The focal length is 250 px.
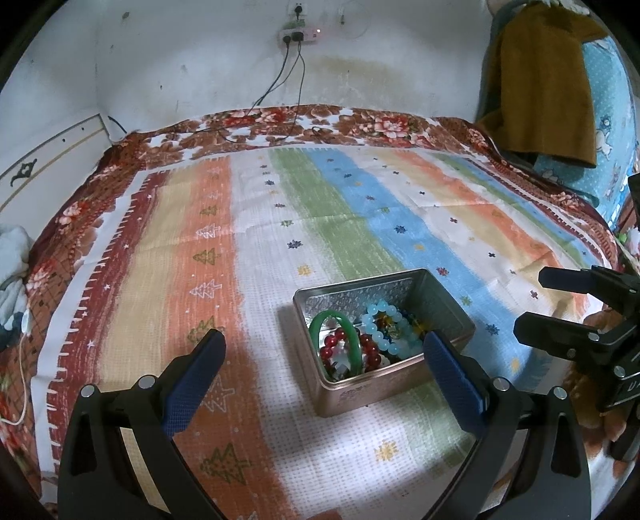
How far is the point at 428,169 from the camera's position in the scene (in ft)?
2.284

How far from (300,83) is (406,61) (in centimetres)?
58.2

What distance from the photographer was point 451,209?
500mm

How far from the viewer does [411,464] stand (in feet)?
0.501

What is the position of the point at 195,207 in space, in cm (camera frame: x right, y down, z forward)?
(-25.4, -11.3, 43.0)

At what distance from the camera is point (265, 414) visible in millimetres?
178

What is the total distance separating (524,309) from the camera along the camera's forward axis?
10.98 inches

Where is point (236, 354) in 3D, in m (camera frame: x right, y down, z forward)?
(-0.086, 0.089, 0.220)

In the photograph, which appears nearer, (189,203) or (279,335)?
(279,335)

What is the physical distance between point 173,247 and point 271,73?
0.969 m

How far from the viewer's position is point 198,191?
1.575 feet

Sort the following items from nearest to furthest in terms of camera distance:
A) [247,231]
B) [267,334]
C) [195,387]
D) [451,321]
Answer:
[195,387], [451,321], [267,334], [247,231]

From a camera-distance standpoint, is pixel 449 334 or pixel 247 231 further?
pixel 247 231

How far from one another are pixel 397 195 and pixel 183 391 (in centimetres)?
53.4

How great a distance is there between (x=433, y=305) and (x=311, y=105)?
1077 mm

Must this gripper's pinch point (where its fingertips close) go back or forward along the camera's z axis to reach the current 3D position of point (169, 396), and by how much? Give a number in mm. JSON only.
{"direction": "back", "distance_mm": 71}

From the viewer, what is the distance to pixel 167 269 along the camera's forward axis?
300mm

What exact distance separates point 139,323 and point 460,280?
43.9cm

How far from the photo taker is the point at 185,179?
53.0 cm

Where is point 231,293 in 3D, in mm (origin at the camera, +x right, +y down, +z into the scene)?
(-112, 35, 281)

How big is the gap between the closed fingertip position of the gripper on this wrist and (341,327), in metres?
0.125

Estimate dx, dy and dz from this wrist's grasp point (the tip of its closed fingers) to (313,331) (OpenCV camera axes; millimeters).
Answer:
(-8, 18, 57)

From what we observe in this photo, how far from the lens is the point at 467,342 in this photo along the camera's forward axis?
183mm

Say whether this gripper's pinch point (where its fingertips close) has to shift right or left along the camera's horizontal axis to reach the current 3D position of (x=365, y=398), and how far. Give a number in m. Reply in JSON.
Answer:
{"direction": "right", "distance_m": 0.034}

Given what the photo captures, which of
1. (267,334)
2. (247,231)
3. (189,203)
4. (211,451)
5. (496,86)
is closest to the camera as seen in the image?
(211,451)

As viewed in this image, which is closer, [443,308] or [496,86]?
[443,308]

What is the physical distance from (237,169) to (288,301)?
451 mm
